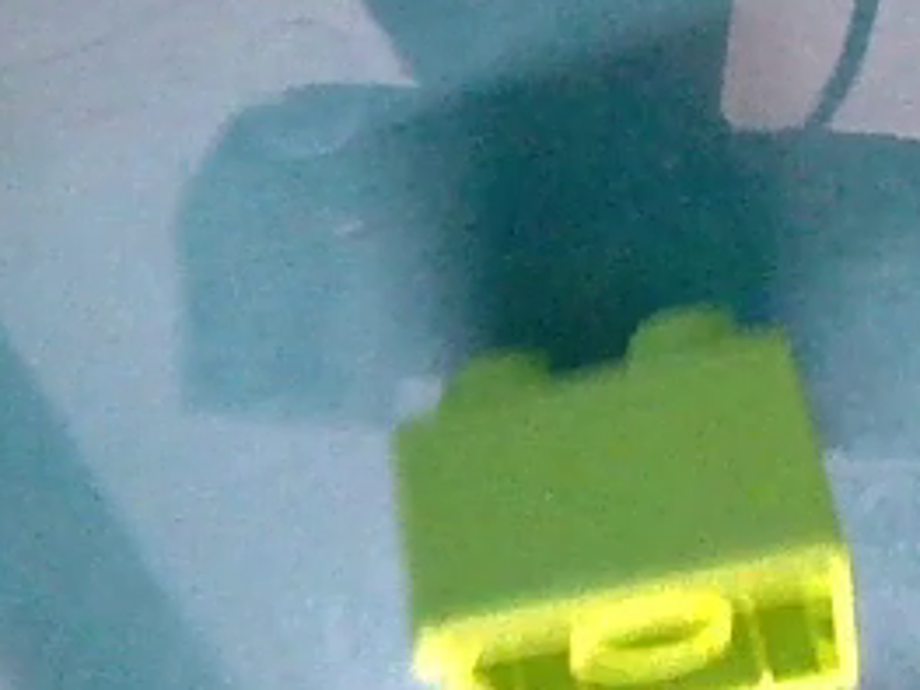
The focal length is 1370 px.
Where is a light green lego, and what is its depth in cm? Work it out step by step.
Location: (624, 523)
Opposite edges: (404, 552), (835, 500)
Apparent span = √((835 - 404)² + (552 - 500)²) = 434 px
Real span ≈ 3.2 cm
Distance = focal length · real span / apparent span = 1370 · 3.2 / 434 = 10.1 cm
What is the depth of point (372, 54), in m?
0.123
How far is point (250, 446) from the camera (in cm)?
13.7
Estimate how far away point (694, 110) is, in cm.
12.1
